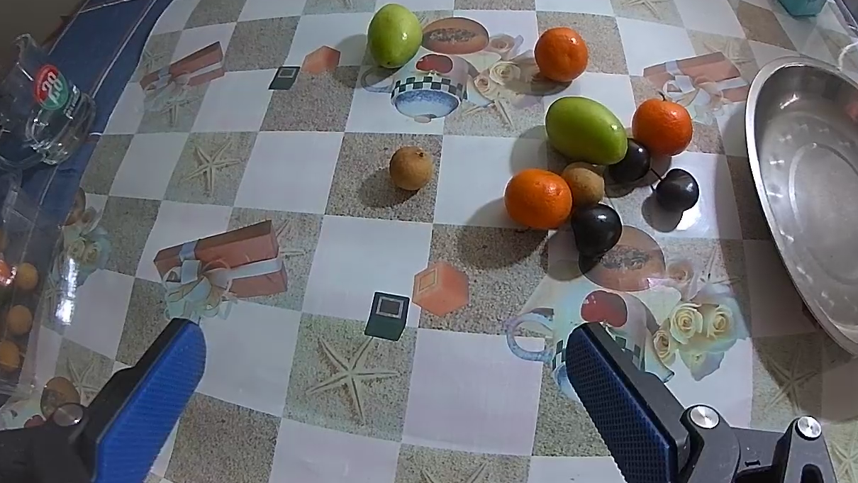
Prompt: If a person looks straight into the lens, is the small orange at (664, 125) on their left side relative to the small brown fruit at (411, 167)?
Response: Yes

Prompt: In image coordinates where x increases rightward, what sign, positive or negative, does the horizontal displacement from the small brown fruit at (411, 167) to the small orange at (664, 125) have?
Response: Positive

